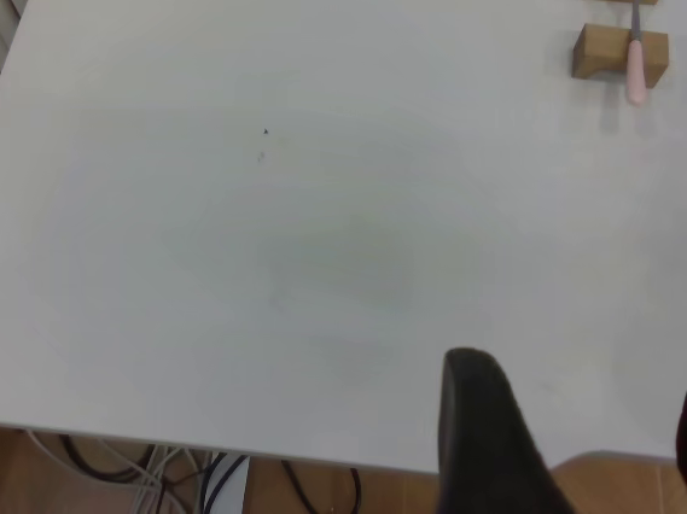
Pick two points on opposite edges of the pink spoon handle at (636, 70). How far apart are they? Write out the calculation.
Real size ≈ 4.9 cm
Edge pixels: (636, 40), (636, 105)
Apparent size = 105 − 40 = 65 px
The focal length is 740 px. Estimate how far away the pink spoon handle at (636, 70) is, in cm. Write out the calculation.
Distance = focal length × real size ÷ apparent size = 740 × 4.9 ÷ 65 = 55.8 cm
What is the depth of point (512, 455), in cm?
9.2
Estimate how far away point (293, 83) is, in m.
0.57
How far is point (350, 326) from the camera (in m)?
0.49
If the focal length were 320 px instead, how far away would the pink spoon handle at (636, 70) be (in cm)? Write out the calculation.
Distance = focal length × real size ÷ apparent size = 320 × 4.9 ÷ 65 = 24.1 cm
